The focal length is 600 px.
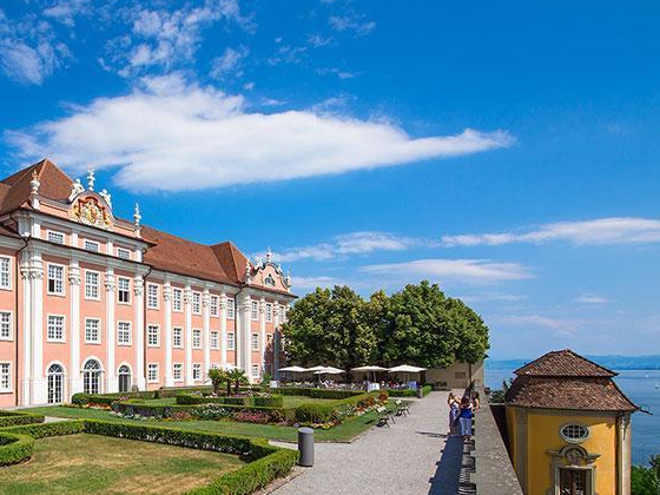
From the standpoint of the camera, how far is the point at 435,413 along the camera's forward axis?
34684 mm

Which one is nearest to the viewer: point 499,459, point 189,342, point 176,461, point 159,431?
point 499,459

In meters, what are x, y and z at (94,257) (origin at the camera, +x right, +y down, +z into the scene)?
(-16.96, 0.73, 42.16)

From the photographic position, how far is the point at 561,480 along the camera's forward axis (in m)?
27.6

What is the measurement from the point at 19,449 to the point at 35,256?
2346 centimetres

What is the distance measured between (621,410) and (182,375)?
3569cm

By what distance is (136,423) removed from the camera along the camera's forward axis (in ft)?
73.7

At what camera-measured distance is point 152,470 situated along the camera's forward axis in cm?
1632

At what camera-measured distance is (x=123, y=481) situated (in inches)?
590

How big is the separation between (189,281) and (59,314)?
50.5 feet

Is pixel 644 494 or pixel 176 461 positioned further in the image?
pixel 644 494

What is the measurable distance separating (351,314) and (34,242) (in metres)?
30.3

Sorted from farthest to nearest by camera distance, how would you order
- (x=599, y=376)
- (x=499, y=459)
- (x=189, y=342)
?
(x=189, y=342) → (x=599, y=376) → (x=499, y=459)

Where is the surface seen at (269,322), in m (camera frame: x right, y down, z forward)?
(-6.83, 8.36, 66.56)

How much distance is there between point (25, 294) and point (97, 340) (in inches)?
278

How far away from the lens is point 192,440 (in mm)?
20165

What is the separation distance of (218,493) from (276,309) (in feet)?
183

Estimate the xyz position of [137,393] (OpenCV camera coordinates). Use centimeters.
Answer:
(-1269, 957, 3862)

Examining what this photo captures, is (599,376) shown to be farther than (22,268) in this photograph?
No

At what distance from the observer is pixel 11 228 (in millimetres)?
37723

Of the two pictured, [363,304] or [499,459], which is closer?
[499,459]

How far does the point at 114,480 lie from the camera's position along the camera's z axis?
49.5ft

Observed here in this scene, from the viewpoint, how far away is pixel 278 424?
26.6 meters
